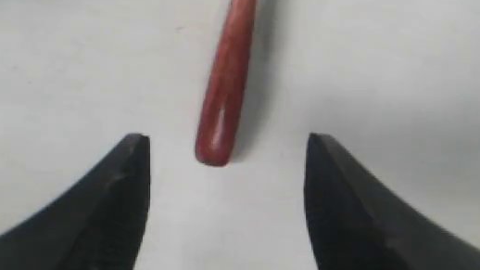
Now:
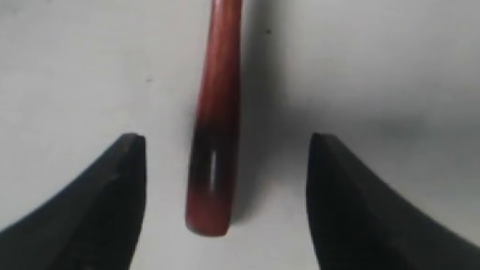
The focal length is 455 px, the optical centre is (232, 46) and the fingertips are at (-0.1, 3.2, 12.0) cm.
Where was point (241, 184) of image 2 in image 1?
[243, 126]
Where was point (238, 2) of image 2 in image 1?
out of view
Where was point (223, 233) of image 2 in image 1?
[224, 165]
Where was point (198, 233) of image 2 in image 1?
[204, 163]
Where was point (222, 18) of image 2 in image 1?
out of view
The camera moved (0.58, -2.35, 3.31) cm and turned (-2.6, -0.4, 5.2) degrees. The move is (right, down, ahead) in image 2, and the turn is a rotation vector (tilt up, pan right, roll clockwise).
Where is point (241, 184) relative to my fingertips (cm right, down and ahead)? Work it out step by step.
In image 1: (243, 126)
Lens distortion: small
Corrected for the turn = (243, 126) rotated by (2.6, 0.4, -5.2) degrees = (252, 103)
Disparity in y = 103 - 184 = -81 px
Pixels from centre = 103 - 46 = 57 px
Depth = (focal length * move down - pixels from centre * move ahead) / disparity = (455 * (-2.35) - 57 * 3.31) / (-81) = (-1069.25 - 188.67) / (-81) = -1257.92 / (-81) = 15.5 cm
Right of the camera = (x - centre x) * depth / focal length = (241 - 232) * 15.5 / 455 = 0.3 cm
Down from the camera = (y - centre y) * depth / focal length = (184 - 46) * 15.5 / 455 = 4.7 cm
From the fingertips = (right, down, depth) - fingertips = (0.3, 4.7, 15.5) - (-0.1, 3.2, 12.0) = (0.4, 1.5, 3.5) cm
Between the fingers? no
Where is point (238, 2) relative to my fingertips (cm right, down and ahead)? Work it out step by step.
In image 1: out of view, so can't triangulate
Depth by eye: about 11.7 cm
Right of the camera = (x - centre x) * depth / focal length = (238 - 232) * 11.7 / 455 = 0.2 cm
Down from the camera = (y - centre y) * depth / focal length = (2 - 46) * 11.7 / 455 = -1.1 cm
From the fingertips = (right, down, depth) - fingertips = (0.2, -1.1, 11.7) - (-0.1, 3.2, 12.0) = (0.3, -4.3, -0.3) cm
Between the fingers? no
